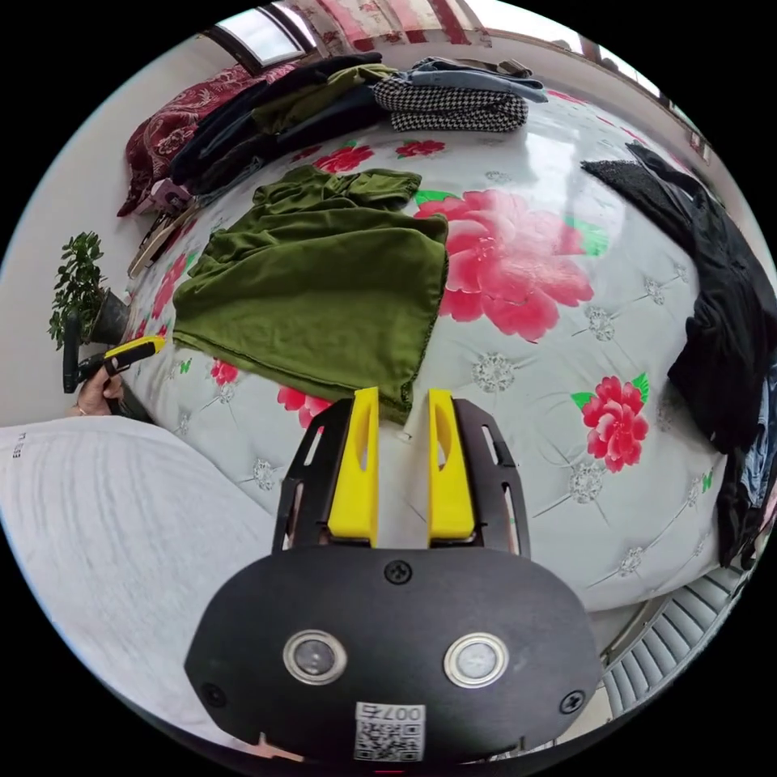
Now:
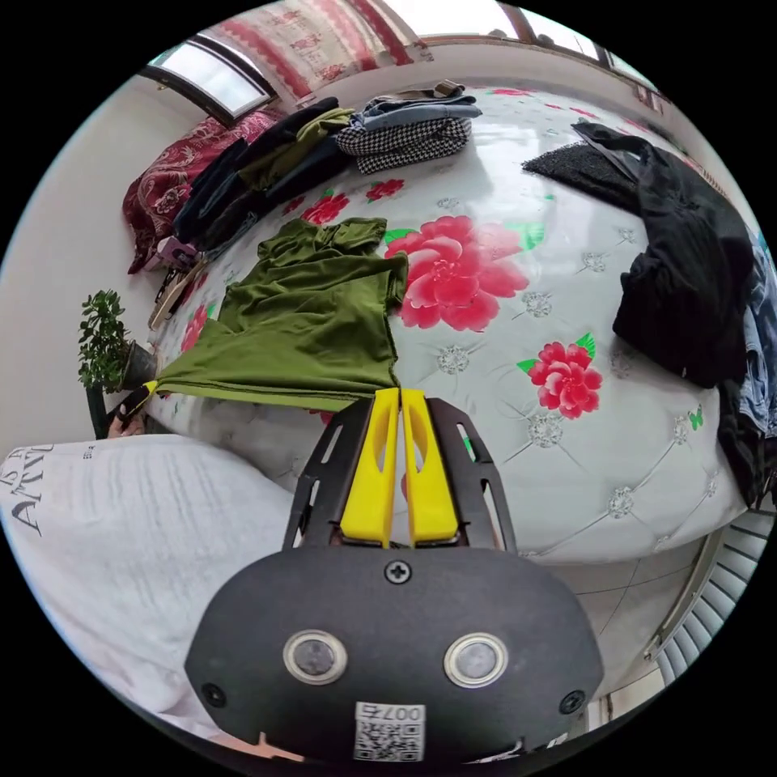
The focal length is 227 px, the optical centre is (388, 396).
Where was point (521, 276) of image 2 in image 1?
[586, 284]
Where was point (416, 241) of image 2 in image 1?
[457, 208]
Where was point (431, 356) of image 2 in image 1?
[466, 362]
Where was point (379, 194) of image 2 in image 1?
[412, 152]
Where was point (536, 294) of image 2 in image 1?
[600, 310]
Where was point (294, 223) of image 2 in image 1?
[302, 170]
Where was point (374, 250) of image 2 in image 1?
[400, 208]
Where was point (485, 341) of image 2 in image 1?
[537, 356]
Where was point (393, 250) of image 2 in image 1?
[427, 212]
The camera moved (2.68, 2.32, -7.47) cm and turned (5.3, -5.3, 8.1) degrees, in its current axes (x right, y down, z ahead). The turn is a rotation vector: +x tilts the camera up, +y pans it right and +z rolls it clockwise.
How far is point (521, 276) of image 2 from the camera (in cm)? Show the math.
In image 1: (586, 284)
Lens distortion: too large to triangulate
Depth by eye ~ 21.9 cm
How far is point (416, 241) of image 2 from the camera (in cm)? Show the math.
In image 1: (457, 208)
Lens distortion: too large to triangulate
Depth by eye ~ 28.6 cm
